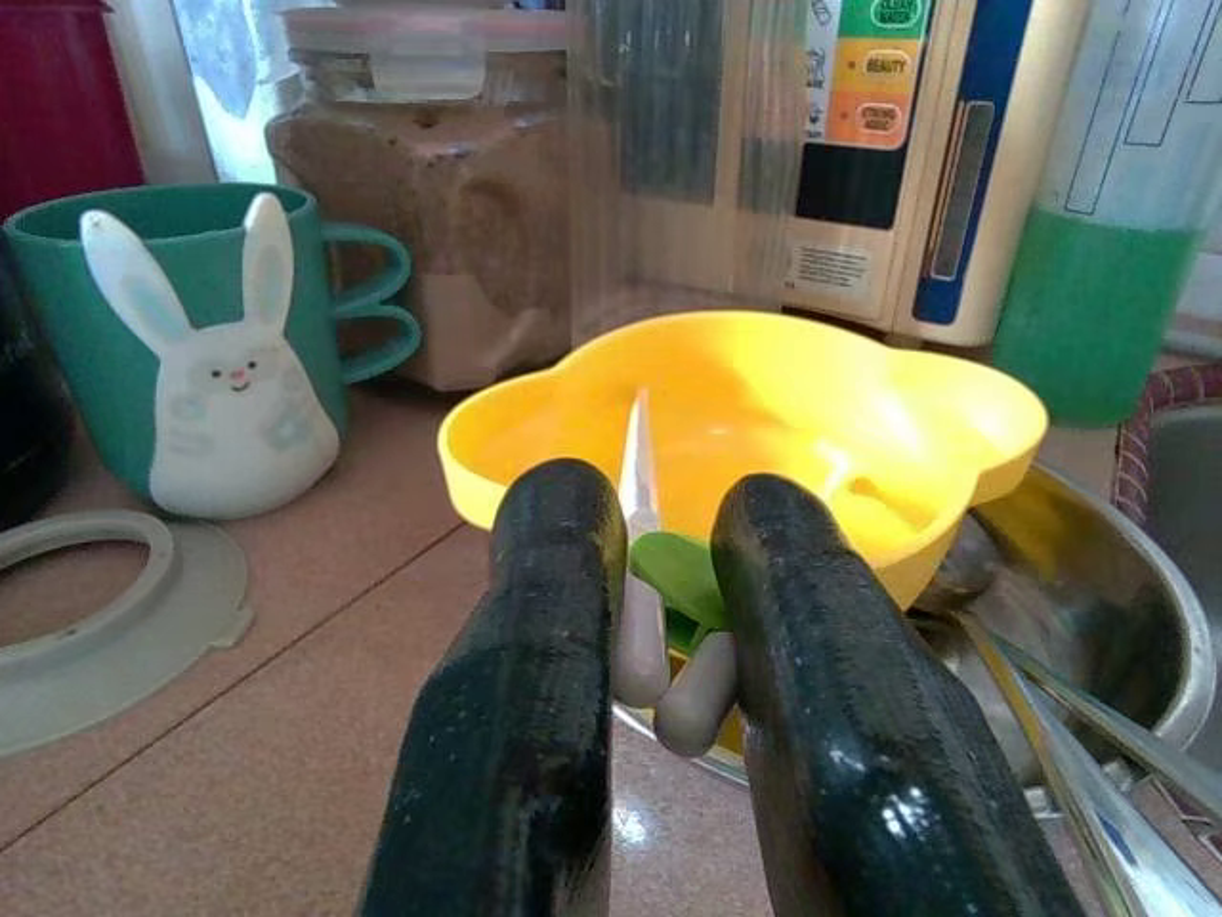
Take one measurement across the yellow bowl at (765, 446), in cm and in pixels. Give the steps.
Actual span ≈ 13.5 cm
Opposite edges: (482, 393), (1007, 492)
Span in pixels = √((1007 - 482)² + (492 - 393)²) = 534 px
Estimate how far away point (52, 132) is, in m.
0.42
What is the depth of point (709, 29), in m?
0.26
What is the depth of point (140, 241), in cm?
19.0
